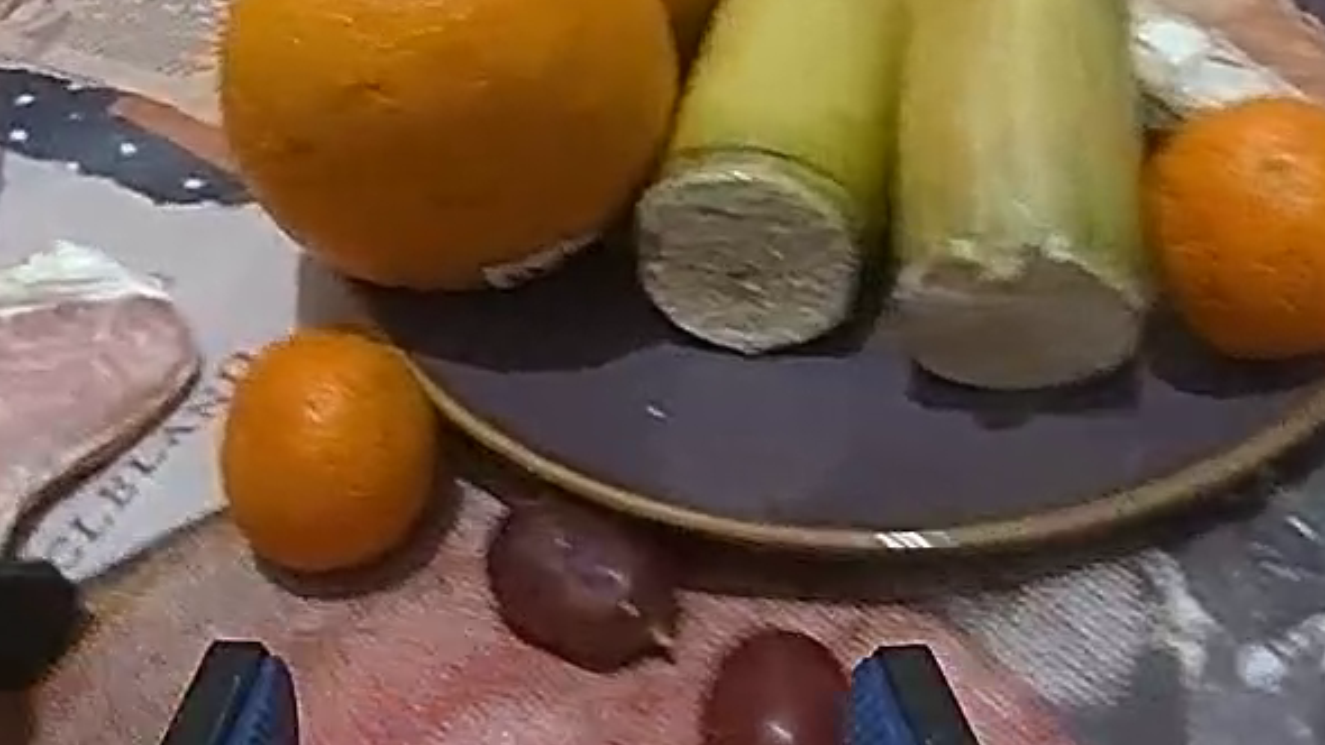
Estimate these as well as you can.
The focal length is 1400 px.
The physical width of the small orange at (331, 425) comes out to 0.030 meters.
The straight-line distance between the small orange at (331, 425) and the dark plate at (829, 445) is 0.069 meters.
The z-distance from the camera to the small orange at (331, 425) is 0.183 meters.
